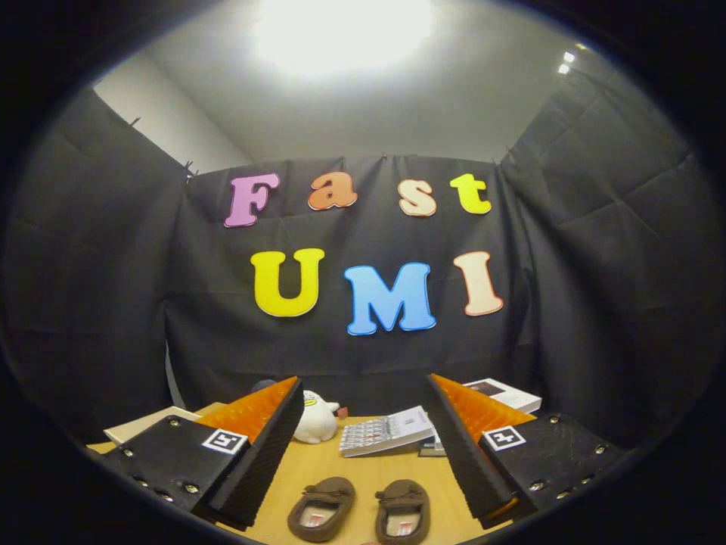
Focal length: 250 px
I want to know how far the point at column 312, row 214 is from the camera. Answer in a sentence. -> From the lens, the point at column 312, row 214 is about 1101 mm away.
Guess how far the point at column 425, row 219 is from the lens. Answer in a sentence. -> Seen from the camera, the point at column 425, row 219 lies at a depth of 1071 mm.
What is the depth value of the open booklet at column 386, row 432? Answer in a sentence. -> The distance from the camera to the open booklet at column 386, row 432 is 494 mm.
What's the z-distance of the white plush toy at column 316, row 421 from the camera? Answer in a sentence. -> The white plush toy at column 316, row 421 lies at roughly 546 mm from the camera.
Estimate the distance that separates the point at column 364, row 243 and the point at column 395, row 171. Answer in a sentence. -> The distance of the point at column 364, row 243 from the point at column 395, row 171 is about 487 mm.
